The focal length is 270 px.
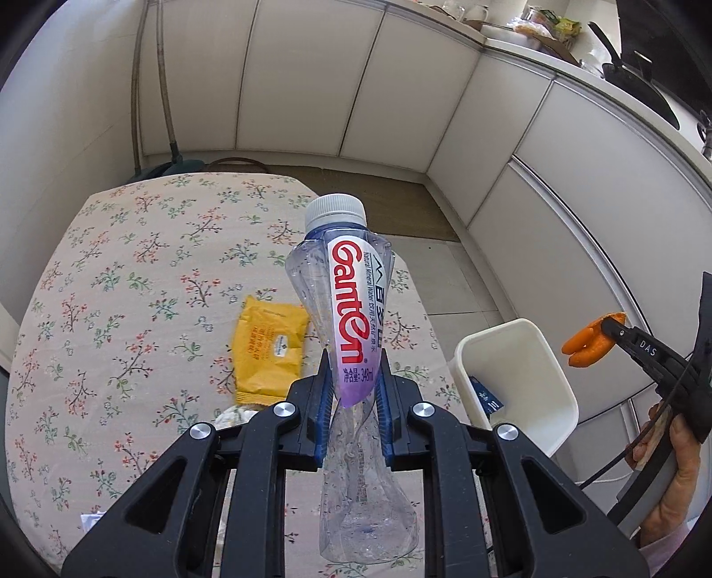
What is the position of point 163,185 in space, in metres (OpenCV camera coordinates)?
(-0.337, -0.185, 0.368)

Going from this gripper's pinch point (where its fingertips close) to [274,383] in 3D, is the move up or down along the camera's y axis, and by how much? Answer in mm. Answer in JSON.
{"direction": "down", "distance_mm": 52}

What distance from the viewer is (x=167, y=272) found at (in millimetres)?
293

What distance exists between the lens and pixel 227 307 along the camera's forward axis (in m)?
0.294

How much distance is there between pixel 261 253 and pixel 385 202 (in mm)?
768

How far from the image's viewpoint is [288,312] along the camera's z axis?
0.295 metres

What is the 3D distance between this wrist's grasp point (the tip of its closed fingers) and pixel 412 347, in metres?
0.213

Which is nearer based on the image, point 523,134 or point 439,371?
point 439,371

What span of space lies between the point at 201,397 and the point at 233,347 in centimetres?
6.2

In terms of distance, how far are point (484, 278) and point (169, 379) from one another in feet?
3.031

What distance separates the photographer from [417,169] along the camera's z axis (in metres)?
1.111

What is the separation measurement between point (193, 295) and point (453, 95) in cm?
109.6

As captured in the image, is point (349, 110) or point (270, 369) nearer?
point (270, 369)

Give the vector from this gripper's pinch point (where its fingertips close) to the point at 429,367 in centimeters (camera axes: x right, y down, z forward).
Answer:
(8.9, 5.9, 18.5)

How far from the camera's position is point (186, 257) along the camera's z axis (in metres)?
0.312

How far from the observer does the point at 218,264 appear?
0.323 metres

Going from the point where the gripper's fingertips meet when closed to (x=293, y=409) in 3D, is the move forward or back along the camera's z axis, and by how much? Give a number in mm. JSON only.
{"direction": "back", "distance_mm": 57}

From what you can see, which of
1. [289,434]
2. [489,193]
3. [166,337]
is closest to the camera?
[289,434]

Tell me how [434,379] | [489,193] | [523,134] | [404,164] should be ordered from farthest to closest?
[404,164] → [489,193] → [523,134] → [434,379]

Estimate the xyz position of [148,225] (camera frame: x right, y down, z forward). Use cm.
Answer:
(-31.1, -9.8, 31.8)

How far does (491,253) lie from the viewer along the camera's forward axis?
796 mm

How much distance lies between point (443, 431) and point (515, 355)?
0.490 m

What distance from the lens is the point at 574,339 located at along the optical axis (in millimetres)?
226

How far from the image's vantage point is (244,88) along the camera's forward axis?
674 millimetres

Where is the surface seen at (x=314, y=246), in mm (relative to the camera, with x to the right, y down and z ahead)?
(-16, -17, 107)

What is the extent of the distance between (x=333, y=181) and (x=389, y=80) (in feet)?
1.501

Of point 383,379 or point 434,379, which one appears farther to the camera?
point 434,379
